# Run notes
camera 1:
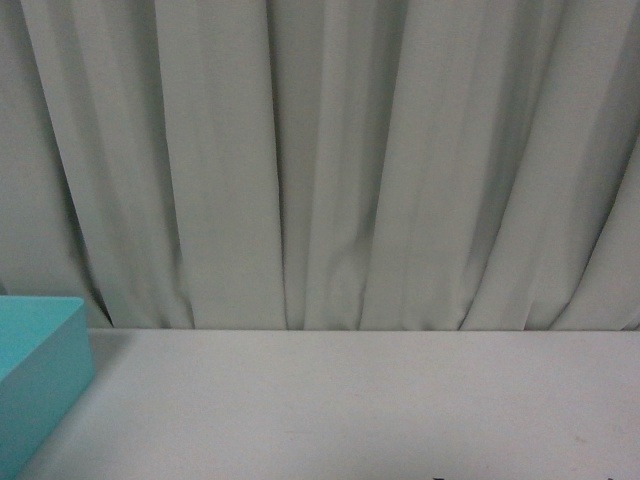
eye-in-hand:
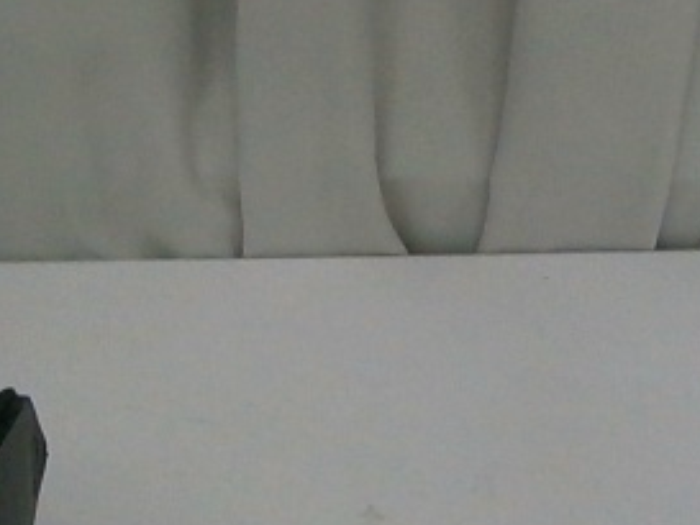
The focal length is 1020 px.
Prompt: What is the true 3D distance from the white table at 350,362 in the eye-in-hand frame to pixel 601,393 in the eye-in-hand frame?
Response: 11.7 centimeters

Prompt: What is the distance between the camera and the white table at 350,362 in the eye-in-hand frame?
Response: 49.5 centimeters

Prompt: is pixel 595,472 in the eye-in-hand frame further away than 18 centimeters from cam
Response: yes

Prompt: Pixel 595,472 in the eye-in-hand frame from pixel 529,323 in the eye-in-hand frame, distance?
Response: 9.8 centimeters

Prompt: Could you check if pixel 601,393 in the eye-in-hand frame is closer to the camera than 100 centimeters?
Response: yes

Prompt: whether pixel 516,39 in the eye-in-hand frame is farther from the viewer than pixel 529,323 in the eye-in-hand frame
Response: no

